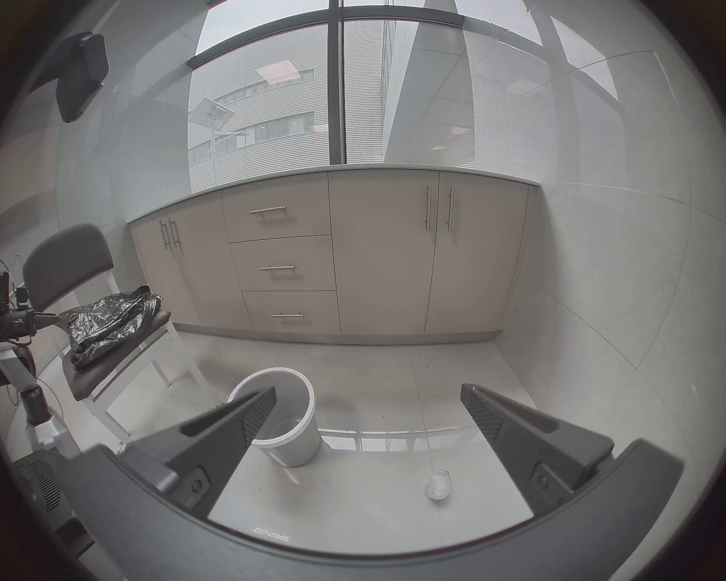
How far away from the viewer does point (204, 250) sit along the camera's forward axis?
0.731 m

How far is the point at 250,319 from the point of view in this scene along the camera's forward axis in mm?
882

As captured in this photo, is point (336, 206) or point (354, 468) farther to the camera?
point (336, 206)

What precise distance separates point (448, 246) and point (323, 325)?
615 millimetres

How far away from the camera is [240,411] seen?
6.2 centimetres

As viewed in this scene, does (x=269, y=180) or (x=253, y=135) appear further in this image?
(x=253, y=135)

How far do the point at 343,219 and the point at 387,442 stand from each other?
2.494ft

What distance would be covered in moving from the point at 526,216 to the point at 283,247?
3.134ft

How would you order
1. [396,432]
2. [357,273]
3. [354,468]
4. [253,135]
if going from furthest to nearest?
1. [253,135]
2. [357,273]
3. [396,432]
4. [354,468]

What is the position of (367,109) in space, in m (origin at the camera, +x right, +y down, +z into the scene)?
(0.027, -1.014, 0.855)

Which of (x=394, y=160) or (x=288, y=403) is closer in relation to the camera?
(x=288, y=403)

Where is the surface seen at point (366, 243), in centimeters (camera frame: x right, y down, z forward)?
(1.2, -17.0, 69.8)

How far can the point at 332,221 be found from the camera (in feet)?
2.193

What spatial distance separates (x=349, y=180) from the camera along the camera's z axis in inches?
23.79

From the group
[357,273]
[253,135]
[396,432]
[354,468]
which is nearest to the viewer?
[354,468]

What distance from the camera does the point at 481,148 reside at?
869mm

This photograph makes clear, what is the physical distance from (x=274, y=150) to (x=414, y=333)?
132.0 cm

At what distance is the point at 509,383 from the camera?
677 millimetres

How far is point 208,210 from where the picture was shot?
2.145ft

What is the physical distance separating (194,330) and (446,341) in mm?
1556

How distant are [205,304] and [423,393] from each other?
3.696ft

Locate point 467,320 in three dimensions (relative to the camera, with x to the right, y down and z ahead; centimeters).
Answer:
(46.9, 13.1, 81.5)

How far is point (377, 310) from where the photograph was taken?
2.683 ft
